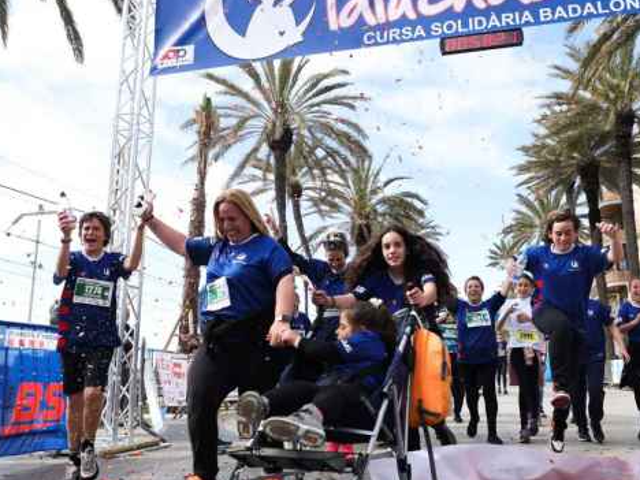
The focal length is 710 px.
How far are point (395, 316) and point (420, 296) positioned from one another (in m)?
0.63

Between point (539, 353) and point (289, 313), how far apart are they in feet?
17.3

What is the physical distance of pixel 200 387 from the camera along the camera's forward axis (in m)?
3.92

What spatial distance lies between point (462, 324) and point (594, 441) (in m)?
1.97

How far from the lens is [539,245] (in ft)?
21.0

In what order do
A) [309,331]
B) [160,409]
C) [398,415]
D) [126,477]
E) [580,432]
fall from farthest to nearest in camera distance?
[160,409], [580,432], [126,477], [309,331], [398,415]

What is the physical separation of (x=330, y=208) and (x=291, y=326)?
87.6 ft

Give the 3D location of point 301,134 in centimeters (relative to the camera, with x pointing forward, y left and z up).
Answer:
(2395, 62, 354)

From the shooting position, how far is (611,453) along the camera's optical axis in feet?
21.0

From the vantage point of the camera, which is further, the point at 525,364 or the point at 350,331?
the point at 525,364

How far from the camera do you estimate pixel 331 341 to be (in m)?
3.87

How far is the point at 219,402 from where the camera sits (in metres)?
3.96

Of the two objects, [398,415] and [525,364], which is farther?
[525,364]

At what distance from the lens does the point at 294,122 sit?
22876 mm

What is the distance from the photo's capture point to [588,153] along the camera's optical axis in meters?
26.4

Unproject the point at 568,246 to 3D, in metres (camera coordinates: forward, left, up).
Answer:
(6.16, -2.16, -0.06)

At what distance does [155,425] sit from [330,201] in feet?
69.3

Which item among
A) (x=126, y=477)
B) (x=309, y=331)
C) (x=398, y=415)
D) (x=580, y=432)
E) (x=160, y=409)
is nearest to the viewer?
(x=398, y=415)

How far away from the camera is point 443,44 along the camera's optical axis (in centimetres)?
829

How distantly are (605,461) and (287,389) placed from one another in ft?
7.13

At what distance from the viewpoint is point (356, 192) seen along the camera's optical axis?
31620 millimetres

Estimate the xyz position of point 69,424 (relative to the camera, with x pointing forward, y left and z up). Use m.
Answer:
(5.25, 1.83, -1.35)
